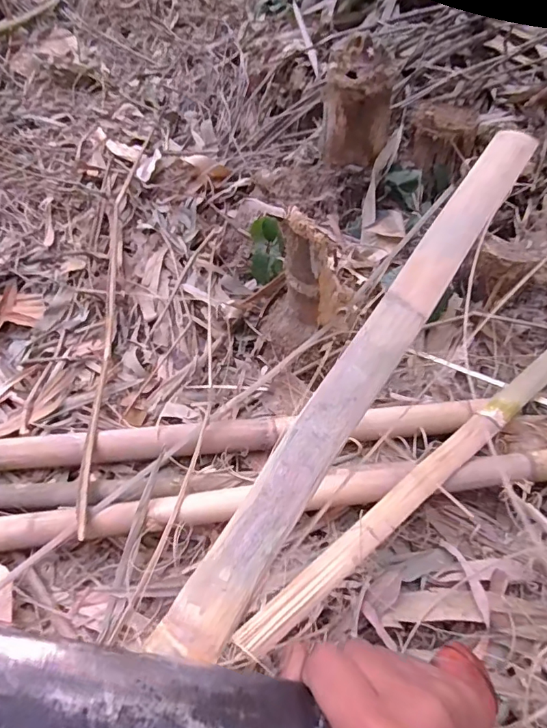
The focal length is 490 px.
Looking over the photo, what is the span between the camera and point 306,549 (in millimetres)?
655

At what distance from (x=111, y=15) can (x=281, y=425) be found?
2.085 metres

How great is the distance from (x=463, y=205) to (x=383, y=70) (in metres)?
0.586

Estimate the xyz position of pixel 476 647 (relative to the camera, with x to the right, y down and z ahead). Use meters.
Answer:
(0.229, 0.321, 0.550)

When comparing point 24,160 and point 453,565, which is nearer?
point 453,565

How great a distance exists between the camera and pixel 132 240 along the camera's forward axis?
1116 millimetres

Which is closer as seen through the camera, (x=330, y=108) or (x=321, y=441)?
(x=321, y=441)

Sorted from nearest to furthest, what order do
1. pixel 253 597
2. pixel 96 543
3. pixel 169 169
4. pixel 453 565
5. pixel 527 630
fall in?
pixel 253 597, pixel 527 630, pixel 453 565, pixel 96 543, pixel 169 169

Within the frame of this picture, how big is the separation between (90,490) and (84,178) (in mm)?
894

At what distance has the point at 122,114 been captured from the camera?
143.8 cm

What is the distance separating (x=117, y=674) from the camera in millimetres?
187

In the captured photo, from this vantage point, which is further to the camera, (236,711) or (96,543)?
(96,543)

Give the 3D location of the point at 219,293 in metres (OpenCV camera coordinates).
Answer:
(-0.114, -0.148, 1.020)

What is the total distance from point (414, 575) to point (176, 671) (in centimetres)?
48.1

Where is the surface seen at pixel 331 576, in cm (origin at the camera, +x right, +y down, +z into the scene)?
(6.5, 23.8, 54.5)

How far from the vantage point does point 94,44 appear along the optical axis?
1860 millimetres

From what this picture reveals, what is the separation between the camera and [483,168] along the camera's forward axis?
0.366 meters

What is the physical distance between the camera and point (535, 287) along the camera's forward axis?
2.612 feet

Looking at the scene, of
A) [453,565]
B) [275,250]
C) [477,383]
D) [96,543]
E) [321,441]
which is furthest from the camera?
[275,250]

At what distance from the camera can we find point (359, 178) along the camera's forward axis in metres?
0.939

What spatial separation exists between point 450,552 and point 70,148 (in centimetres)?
136.8

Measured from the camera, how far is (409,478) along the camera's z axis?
607 millimetres

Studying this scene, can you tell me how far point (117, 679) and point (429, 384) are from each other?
68.4 centimetres
